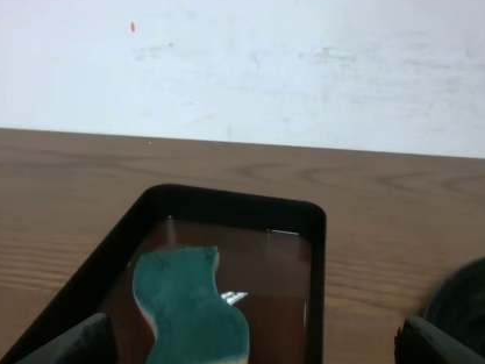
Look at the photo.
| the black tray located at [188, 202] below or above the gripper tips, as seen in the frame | above |
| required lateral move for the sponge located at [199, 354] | left |
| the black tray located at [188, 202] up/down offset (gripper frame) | down by 10.6 cm |
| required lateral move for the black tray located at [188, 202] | left |
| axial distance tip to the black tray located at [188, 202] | 29.1 cm |
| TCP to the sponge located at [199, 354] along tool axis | 10.3 cm |
